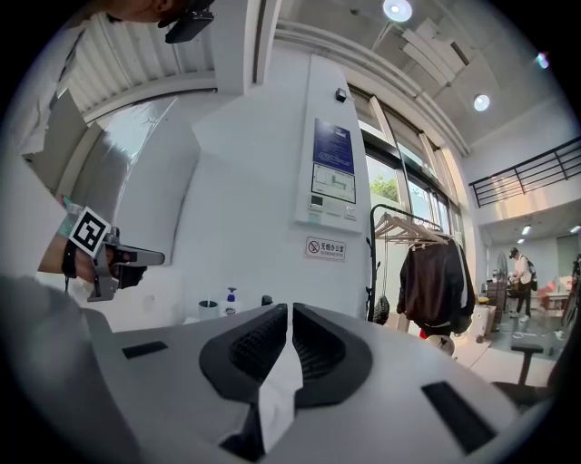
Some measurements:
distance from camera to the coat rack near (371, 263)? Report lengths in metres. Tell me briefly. About 0.727 metres.
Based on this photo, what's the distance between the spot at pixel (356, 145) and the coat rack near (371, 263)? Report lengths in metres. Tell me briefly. Around 0.881 metres, point to point.
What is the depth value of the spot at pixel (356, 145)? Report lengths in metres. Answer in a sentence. I'd estimate 0.895 metres.
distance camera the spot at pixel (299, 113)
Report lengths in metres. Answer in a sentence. It's 0.873 metres away.
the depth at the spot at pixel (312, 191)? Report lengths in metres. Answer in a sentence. The depth is 0.735 metres.
